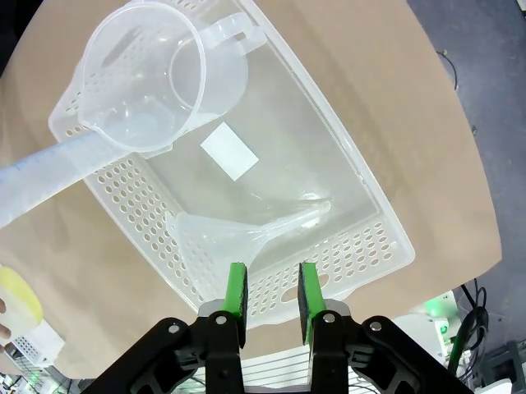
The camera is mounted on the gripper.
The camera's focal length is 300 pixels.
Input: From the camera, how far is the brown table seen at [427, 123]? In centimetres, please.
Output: Roughly 24.0 cm.
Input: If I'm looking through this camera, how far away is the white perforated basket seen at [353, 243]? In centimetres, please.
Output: Looks like 27.7 cm.
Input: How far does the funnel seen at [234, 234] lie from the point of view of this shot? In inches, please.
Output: Roughly 12.6 in from the viewpoint.
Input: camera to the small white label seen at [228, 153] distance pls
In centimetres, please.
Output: Somewhere near 29.0 cm.
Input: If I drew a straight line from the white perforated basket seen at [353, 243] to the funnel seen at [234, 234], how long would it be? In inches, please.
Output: ~5.0 in
